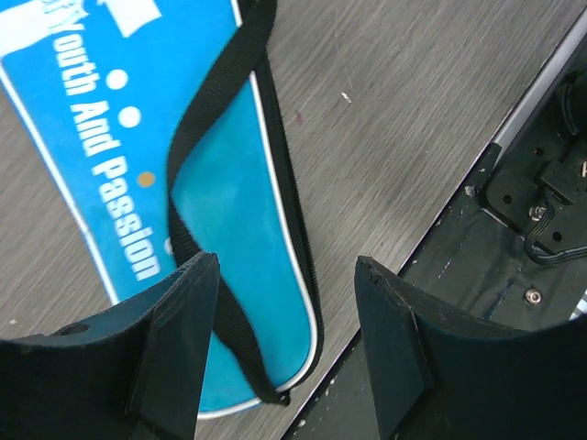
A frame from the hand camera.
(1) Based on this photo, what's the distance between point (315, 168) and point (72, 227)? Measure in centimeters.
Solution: 15.7 cm.
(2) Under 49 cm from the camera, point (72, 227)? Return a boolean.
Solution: True
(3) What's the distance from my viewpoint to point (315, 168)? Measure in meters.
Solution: 0.234 m.
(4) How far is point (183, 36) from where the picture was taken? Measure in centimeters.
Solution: 20.4 cm.
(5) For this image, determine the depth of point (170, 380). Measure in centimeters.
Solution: 9.1 cm.
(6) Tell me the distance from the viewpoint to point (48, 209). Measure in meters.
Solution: 0.222 m.
